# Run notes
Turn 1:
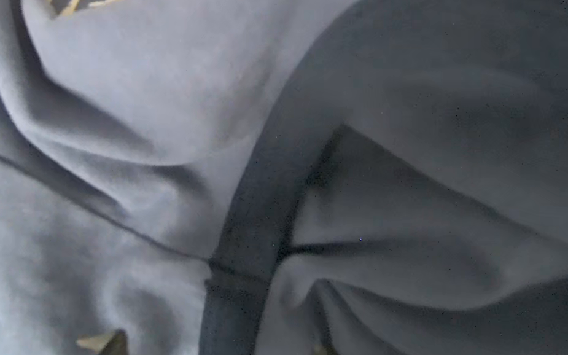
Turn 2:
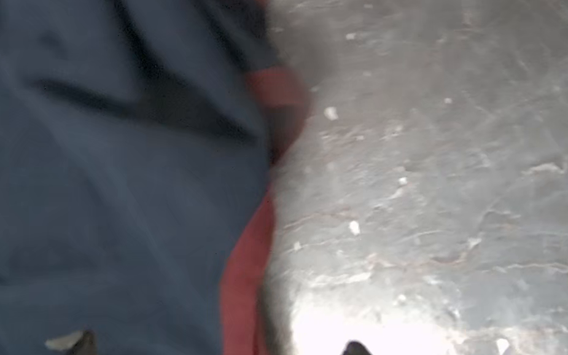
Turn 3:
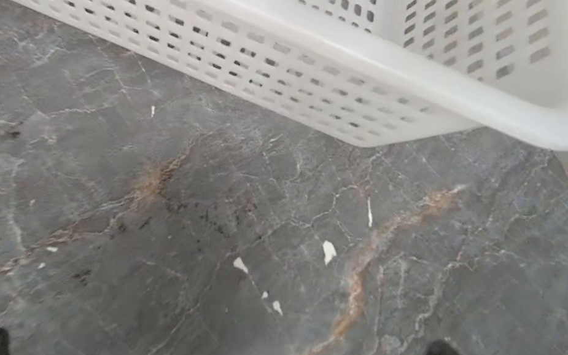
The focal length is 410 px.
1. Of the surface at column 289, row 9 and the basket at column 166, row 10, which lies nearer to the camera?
the surface at column 289, row 9
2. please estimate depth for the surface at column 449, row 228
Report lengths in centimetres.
approx. 25.1 centimetres
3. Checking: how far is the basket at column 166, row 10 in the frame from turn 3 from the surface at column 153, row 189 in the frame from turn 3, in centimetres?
approx. 8.3 centimetres
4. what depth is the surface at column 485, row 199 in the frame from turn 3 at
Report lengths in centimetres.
approx. 26.7 centimetres
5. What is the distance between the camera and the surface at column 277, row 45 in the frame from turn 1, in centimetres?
approx. 9.5 centimetres
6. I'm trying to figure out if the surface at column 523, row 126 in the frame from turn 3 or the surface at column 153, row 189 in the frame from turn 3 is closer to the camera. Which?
the surface at column 523, row 126 in the frame from turn 3
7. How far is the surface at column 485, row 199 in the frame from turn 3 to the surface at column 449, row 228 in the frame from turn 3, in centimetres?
approx. 3.4 centimetres
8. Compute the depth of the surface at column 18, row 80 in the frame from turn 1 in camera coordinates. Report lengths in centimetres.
approx. 9.7 centimetres
